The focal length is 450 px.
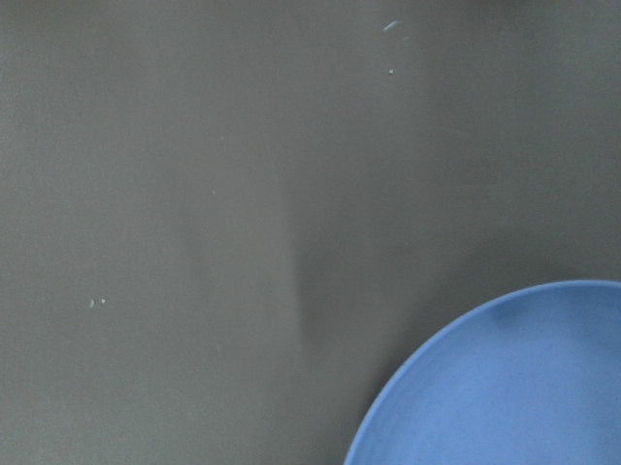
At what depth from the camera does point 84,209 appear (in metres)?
0.199

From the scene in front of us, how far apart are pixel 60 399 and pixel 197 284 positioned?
7.5cm

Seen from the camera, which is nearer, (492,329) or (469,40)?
(492,329)

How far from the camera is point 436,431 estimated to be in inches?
7.85

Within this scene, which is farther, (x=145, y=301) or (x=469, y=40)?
(x=469, y=40)

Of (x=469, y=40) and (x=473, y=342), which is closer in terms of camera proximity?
(x=473, y=342)

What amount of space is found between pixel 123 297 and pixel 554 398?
7.90 inches

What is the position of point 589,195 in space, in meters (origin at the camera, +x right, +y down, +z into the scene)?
(0.137, -0.020, 0.222)

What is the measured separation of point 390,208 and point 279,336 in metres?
0.078

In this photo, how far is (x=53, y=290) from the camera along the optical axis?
196mm

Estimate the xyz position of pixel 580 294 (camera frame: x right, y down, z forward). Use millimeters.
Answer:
(119, 26, 199)

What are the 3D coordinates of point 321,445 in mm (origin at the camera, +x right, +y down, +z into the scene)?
(5, 94, 203)

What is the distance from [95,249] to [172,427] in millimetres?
85

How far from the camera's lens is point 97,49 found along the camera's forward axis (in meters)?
0.203

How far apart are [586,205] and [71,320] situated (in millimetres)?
247

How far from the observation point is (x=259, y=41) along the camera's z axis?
0.691ft

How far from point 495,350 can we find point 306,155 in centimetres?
12.3

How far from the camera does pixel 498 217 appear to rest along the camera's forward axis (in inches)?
8.55

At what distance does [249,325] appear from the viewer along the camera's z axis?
20.3 cm

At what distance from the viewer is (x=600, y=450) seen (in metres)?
0.208

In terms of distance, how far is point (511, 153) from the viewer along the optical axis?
22.0 cm
